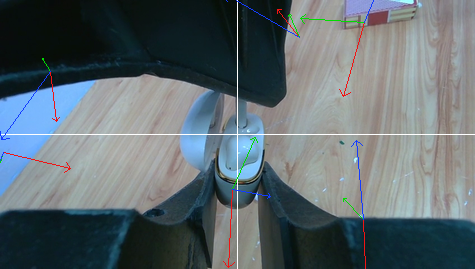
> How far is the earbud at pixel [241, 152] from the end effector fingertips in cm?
4.3
